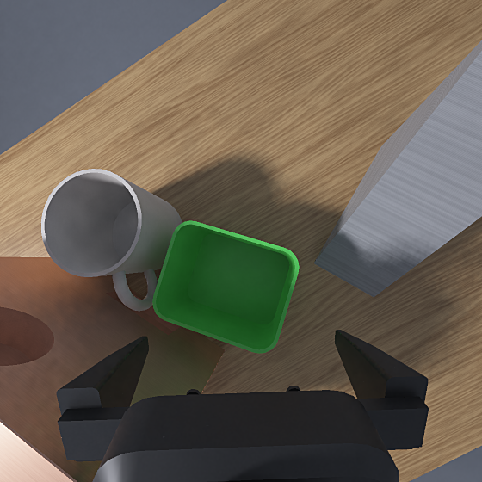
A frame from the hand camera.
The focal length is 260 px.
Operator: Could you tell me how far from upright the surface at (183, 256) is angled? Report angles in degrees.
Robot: 0
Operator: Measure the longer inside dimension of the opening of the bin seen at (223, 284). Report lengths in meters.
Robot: 0.098
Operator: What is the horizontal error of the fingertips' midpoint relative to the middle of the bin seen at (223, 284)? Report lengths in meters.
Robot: 0.033
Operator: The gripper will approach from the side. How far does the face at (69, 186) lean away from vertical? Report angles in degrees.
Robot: 1
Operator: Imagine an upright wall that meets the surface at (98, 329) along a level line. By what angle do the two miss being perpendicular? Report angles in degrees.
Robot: 90
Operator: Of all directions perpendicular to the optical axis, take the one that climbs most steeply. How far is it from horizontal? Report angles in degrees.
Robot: 8
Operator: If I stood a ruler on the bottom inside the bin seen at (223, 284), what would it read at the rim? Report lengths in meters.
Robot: 0.078
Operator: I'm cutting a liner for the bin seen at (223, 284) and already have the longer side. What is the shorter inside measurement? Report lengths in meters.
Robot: 0.077
